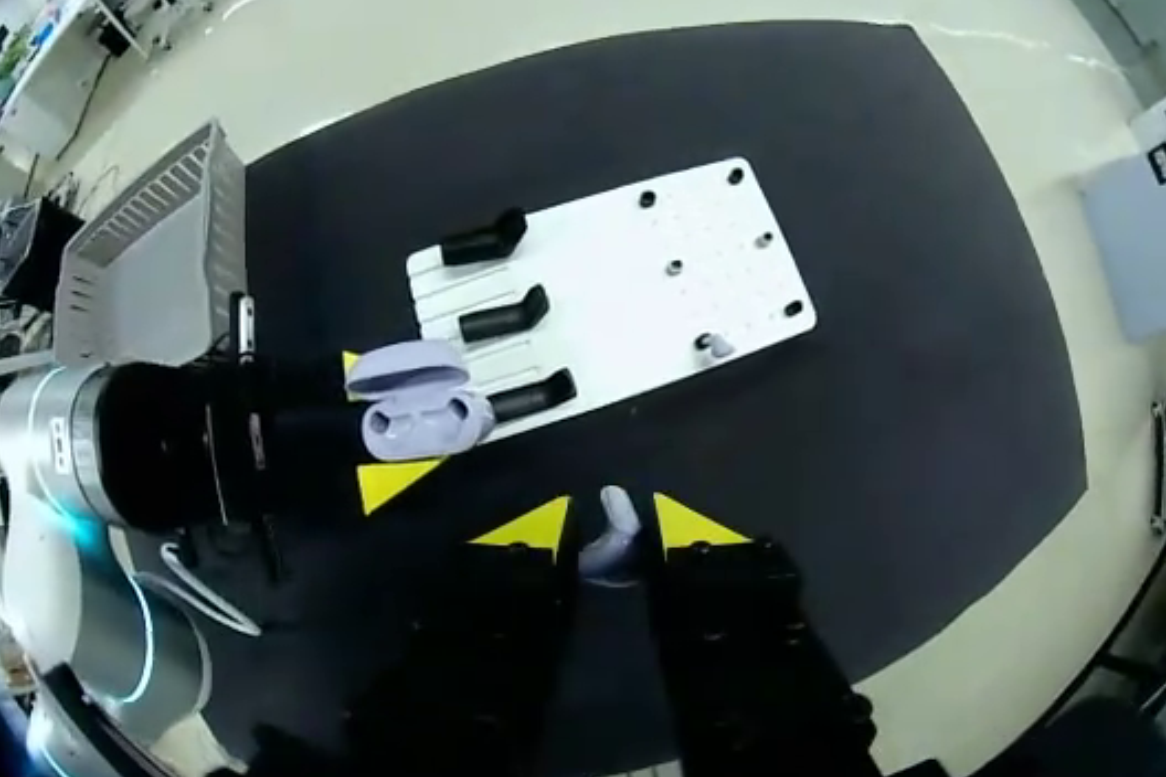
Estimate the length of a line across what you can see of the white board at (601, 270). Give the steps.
Real size ≈ 15.9 cm
Endpoints: (579, 198), (640, 392)
Size in the image = √((640 − 579)² + (392 − 198)²) = 203 px
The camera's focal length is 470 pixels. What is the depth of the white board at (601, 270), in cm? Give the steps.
Distance = focal length × real size / size in the image = 470 × 15.9 / 203 = 36.8 cm
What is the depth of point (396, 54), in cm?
37.7
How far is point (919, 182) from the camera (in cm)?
40.1
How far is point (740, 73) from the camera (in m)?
0.41
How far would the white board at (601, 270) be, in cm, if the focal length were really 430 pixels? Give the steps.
Distance = focal length × real size / size in the image = 430 × 15.9 / 203 = 33.7 cm
